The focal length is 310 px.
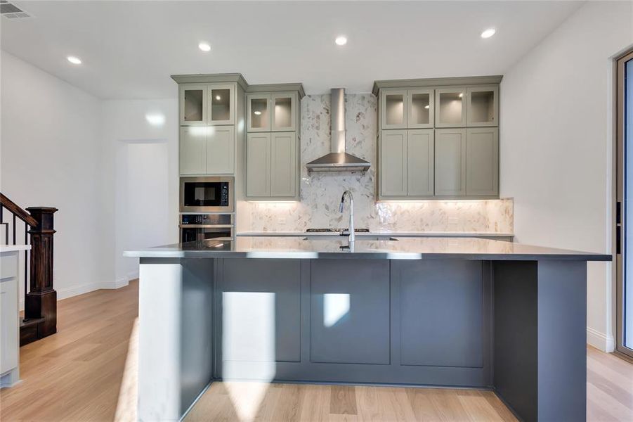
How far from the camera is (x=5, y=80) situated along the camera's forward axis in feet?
11.4

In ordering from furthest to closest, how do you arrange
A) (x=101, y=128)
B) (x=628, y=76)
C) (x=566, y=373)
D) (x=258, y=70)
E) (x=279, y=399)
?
(x=101, y=128)
(x=258, y=70)
(x=628, y=76)
(x=279, y=399)
(x=566, y=373)

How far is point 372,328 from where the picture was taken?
6.34 feet

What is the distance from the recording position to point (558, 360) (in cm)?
147

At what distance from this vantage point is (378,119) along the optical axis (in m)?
4.36

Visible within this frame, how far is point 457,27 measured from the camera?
295 centimetres

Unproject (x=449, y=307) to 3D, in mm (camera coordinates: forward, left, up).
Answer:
(1896, -813, -584)

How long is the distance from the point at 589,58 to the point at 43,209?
4966 millimetres

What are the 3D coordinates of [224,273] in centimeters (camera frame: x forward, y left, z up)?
(199, 59, -40)

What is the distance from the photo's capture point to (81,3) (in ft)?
8.70

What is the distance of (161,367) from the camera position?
1.57 meters

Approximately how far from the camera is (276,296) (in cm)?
197

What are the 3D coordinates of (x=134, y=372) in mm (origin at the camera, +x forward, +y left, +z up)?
(2166, 1266, -1122)

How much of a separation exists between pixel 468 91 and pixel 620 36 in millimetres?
1825

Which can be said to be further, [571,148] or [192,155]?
[192,155]

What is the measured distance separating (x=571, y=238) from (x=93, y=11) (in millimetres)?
4665

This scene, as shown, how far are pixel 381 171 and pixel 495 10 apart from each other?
2.05m

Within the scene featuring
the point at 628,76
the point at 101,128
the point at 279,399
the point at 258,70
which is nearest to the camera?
the point at 279,399

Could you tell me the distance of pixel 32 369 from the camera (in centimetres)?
219

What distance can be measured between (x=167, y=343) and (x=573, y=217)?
10.8 feet

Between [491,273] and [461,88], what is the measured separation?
313 centimetres

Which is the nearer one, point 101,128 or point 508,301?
point 508,301

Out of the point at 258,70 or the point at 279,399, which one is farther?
the point at 258,70
